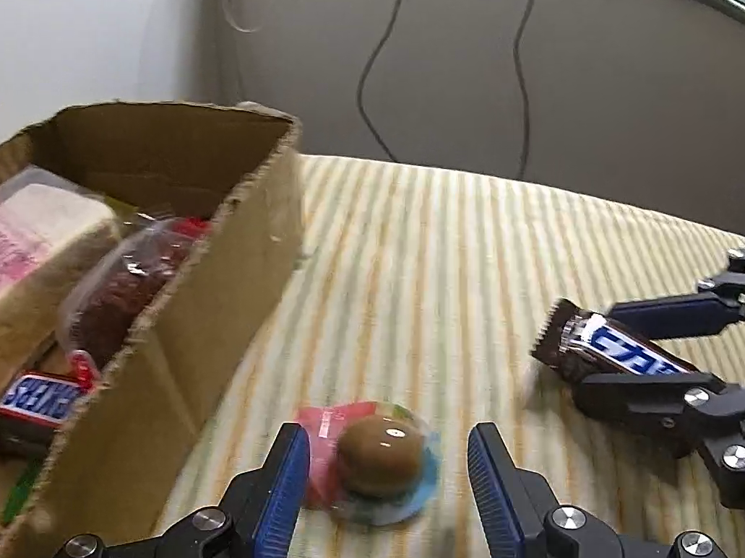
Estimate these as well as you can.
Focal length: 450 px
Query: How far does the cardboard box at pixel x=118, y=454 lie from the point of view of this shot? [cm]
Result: Approx. 8.3 centimetres.
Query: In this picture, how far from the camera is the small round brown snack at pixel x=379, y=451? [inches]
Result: Approx. 4.7 inches.
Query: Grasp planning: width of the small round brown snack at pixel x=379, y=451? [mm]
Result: Approx. 24 millimetres.
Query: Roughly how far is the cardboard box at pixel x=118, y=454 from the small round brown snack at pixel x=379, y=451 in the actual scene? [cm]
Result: Approx. 6.9 centimetres.
